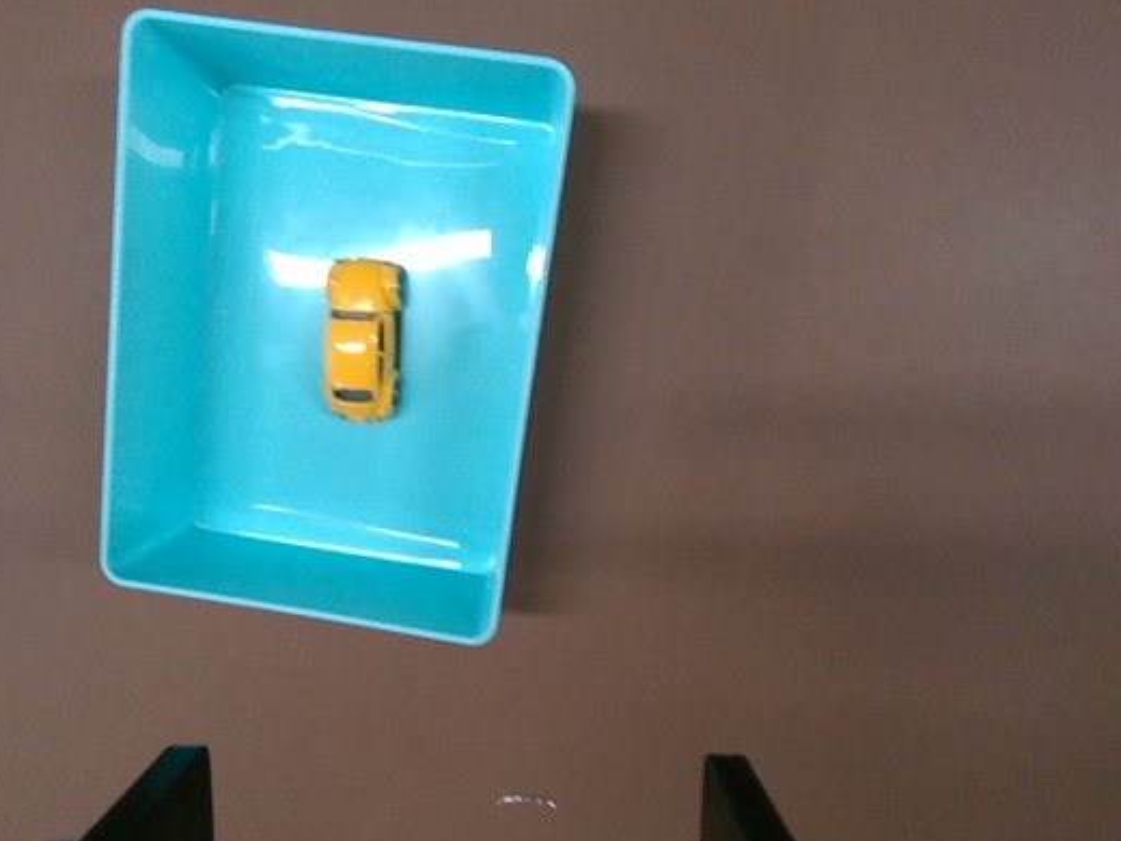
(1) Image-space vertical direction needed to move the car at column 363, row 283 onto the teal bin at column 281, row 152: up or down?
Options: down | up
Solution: up
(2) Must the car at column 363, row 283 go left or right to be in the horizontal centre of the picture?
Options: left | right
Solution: right
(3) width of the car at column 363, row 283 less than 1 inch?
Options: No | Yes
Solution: No
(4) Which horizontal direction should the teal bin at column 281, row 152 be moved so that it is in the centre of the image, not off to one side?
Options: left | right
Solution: right
